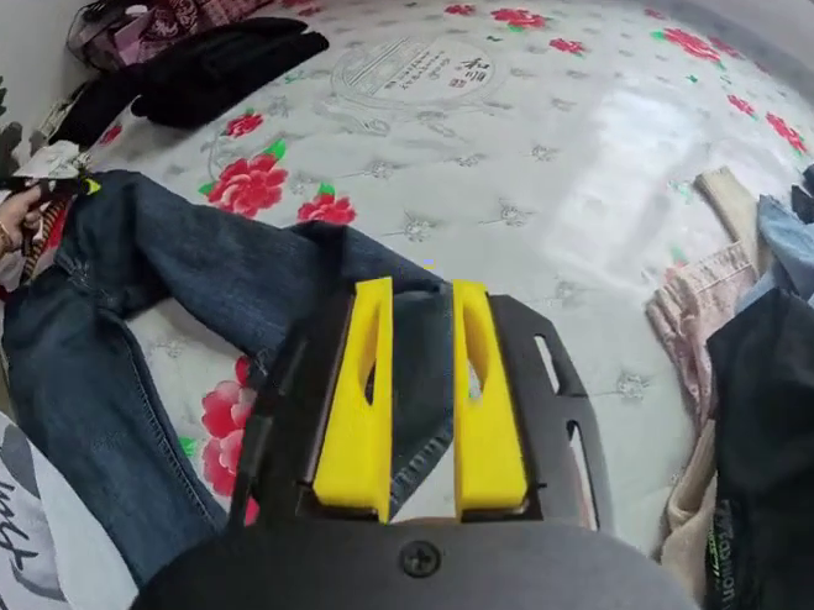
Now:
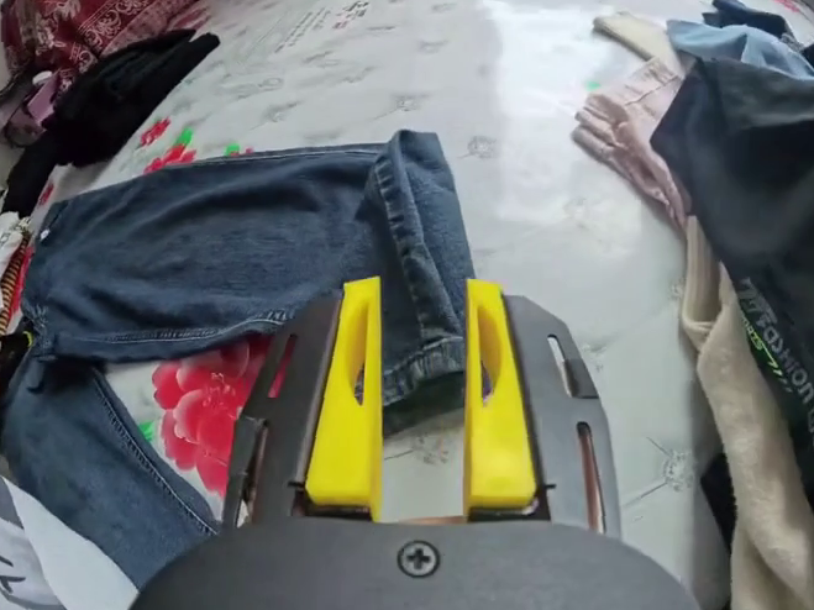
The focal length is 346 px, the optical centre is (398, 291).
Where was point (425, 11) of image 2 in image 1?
[544, 103]
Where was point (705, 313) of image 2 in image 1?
[689, 504]
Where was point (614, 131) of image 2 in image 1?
[681, 319]
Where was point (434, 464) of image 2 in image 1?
hidden
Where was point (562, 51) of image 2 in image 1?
[660, 201]
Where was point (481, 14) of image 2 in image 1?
[596, 127]
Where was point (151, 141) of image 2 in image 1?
[239, 134]
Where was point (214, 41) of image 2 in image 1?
[323, 43]
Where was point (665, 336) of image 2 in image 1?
[651, 511]
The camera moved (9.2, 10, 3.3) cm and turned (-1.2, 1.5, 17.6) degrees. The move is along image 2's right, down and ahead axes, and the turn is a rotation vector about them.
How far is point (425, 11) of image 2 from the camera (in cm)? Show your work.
In image 1: (544, 103)
Lens distortion: too large to triangulate
Estimated depth ~ 54.7 cm
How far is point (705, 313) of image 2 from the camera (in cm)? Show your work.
In image 1: (689, 504)
Lens distortion: too large to triangulate
Estimated depth ~ 23.9 cm
